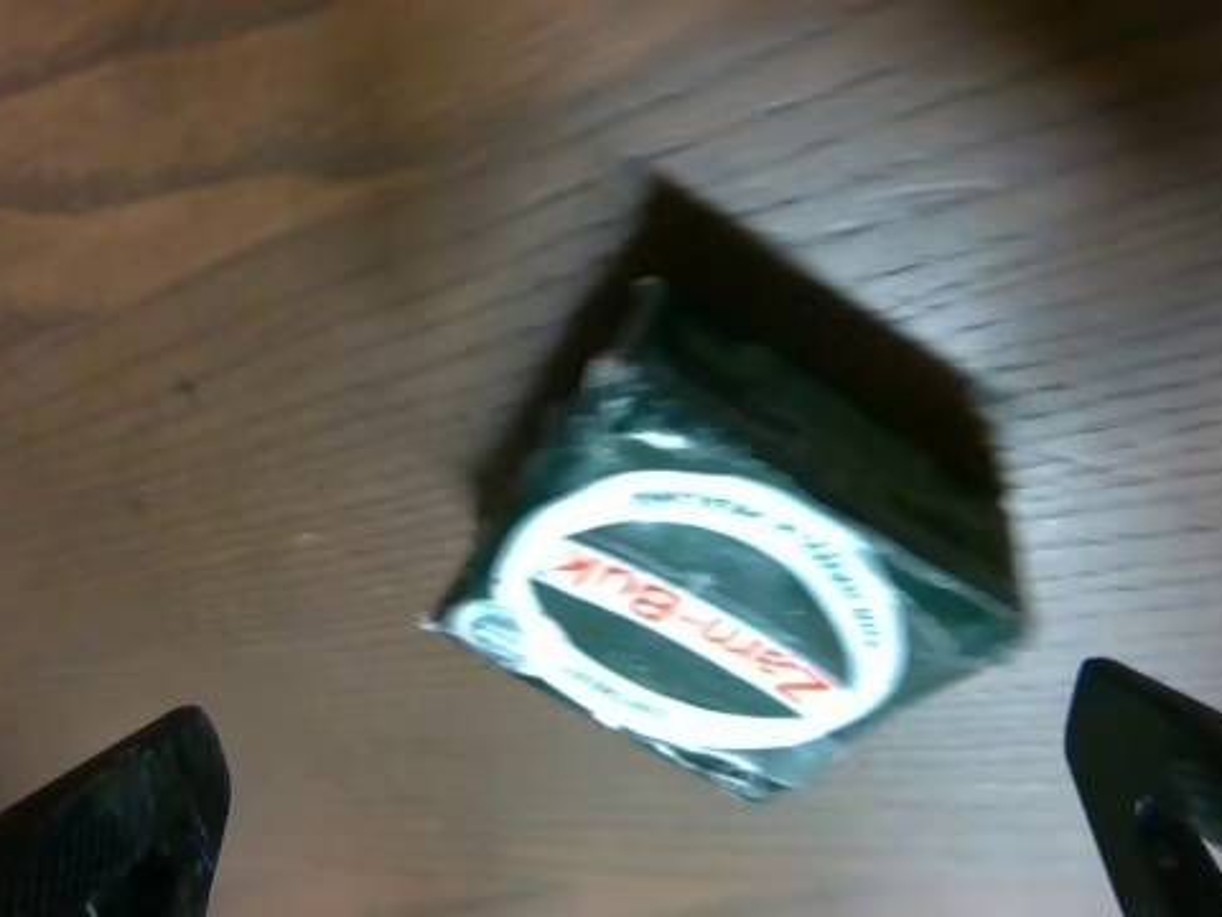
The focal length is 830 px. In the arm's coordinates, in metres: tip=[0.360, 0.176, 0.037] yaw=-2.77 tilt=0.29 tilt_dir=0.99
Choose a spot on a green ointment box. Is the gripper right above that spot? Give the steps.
Green ointment box: pixel (739, 574)
Spot straight below the gripper: (659, 623)
Gap right in the picture: about 0.011 m
Gap up in the picture: about 0.011 m
Picture right, in the arm's axes = (cos(yaw), sin(yaw)) = (cos(-2.77), sin(-2.77)) = (-0.932, -0.363)
Picture up, in the arm's axes = (-sin(yaw), cos(yaw)) = (0.363, -0.932)
Move = gap right * picture right + gap up * picture up = 0.011 * (-0.932, -0.363) + 0.011 * (0.363, -0.932) = (-0.006, -0.014) m
Goal = tip + move = (0.360, 0.176) + (-0.006, -0.014) = (0.354, 0.162) m
Distance to move = sqrt((-0.006)^2 + (-0.014)^2) = 0.015 m
Lined up (within 0.02 m)? 0.015 < 0.02, so yes
